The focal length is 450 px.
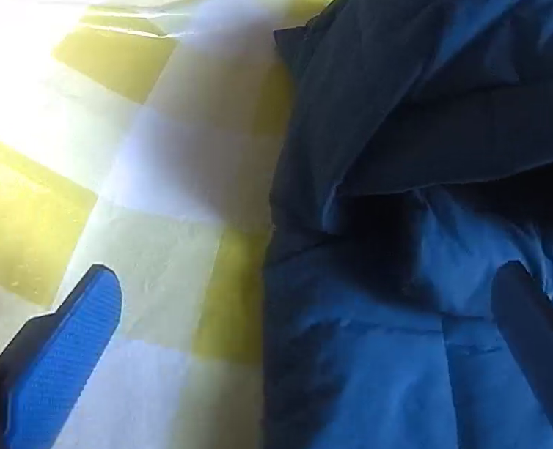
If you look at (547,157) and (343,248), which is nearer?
(547,157)

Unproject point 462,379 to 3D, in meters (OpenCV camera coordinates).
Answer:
(0.062, 0.056, 0.140)

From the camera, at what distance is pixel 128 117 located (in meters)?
0.216

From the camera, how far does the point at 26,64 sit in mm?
194

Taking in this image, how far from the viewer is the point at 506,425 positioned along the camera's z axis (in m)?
0.129

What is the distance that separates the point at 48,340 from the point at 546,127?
131 millimetres

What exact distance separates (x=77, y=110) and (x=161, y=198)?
0.208 feet

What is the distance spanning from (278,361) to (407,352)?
43 mm

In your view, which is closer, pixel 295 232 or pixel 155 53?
pixel 295 232

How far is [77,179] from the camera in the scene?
19.0 cm

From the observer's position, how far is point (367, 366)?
0.467 feet

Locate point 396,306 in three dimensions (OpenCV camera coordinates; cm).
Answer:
(4.1, 3.0, 15.3)

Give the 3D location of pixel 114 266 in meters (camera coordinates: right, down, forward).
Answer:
(-0.066, 0.019, 0.177)

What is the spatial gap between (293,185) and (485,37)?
86 millimetres

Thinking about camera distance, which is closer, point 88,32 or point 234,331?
point 234,331

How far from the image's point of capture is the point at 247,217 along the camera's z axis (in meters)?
0.198

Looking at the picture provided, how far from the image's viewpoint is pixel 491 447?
126 millimetres

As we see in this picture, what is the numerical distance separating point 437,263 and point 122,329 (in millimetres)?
116

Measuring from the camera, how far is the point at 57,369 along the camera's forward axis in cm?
8.4

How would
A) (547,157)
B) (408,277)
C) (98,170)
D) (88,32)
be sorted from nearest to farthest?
(547,157), (408,277), (98,170), (88,32)

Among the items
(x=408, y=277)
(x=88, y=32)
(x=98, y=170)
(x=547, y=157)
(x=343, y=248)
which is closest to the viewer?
(x=547, y=157)

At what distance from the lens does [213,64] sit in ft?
0.820
